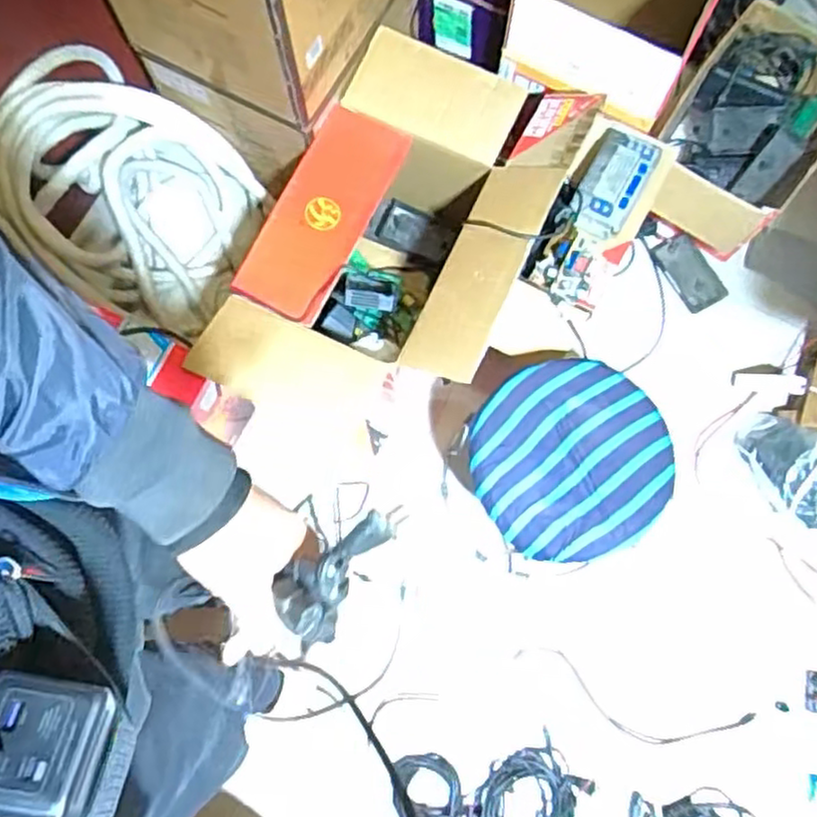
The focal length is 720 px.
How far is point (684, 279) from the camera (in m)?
1.391
